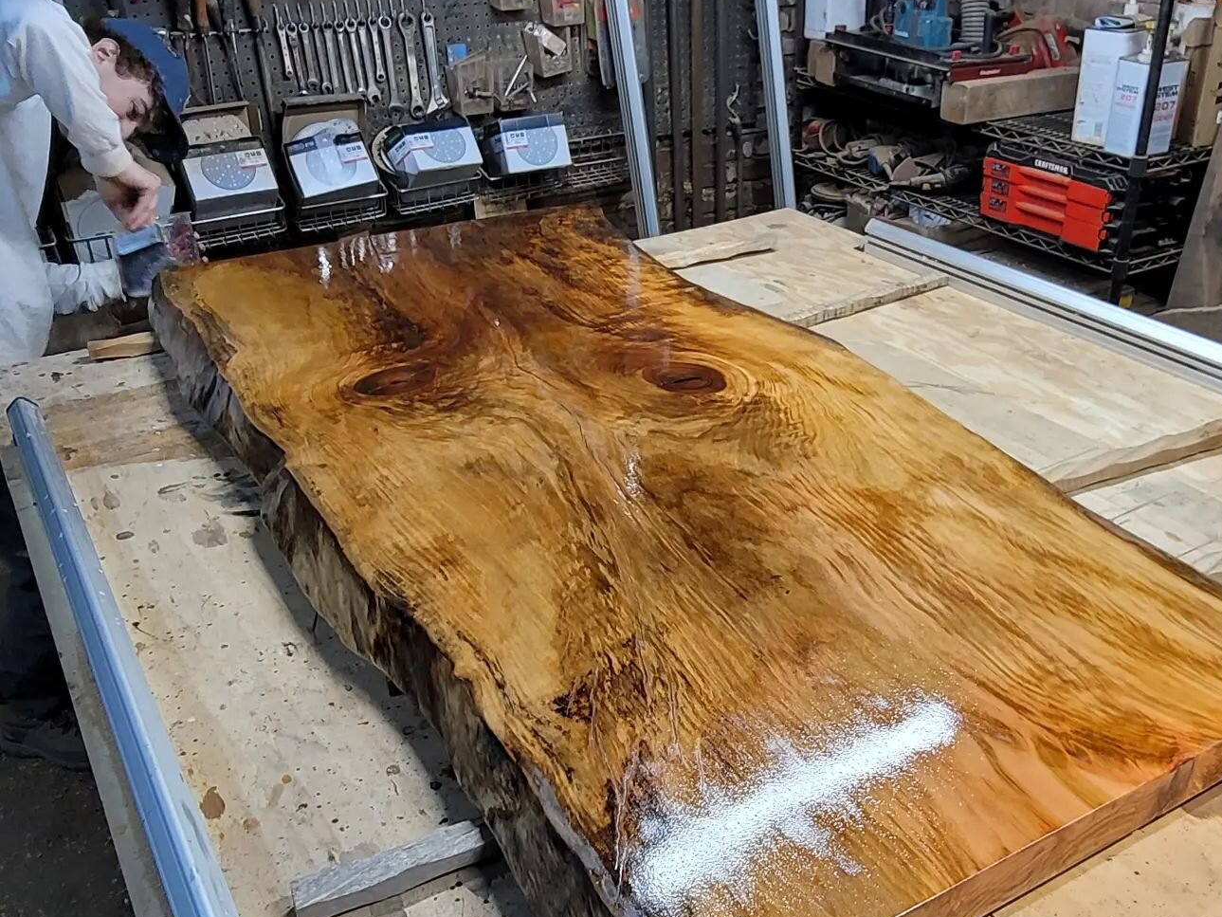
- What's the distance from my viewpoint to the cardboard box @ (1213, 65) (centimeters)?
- 340.0 cm.
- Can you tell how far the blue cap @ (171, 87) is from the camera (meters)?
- Somewhere near 3.192 m.
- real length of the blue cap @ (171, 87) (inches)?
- 10.3 in.
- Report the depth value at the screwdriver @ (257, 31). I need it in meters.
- Estimated at 3.298 m.
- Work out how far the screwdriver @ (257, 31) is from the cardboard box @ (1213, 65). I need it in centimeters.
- I'd say 181.8 cm.
